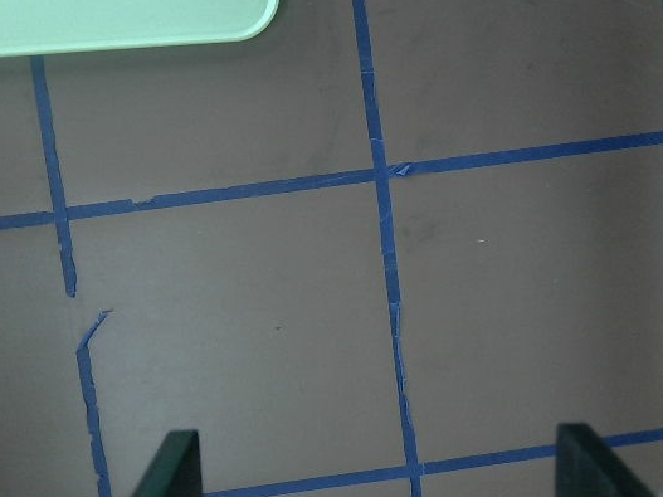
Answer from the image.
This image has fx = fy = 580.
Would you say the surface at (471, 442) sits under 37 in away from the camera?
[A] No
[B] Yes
[B]
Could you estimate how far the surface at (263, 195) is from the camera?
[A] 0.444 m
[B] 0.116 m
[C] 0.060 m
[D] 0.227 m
[A]
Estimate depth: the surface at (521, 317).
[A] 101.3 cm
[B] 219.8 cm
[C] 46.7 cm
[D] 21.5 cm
[C]
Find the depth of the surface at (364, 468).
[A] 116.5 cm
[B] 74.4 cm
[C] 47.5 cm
[C]
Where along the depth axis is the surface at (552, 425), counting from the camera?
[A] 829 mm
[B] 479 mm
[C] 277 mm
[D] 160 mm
[B]
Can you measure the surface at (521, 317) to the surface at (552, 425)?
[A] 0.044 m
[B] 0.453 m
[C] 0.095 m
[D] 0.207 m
[C]
